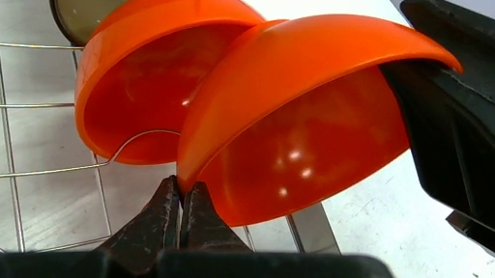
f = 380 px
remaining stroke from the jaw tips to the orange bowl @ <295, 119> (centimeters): 4.3
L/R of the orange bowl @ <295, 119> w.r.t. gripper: right
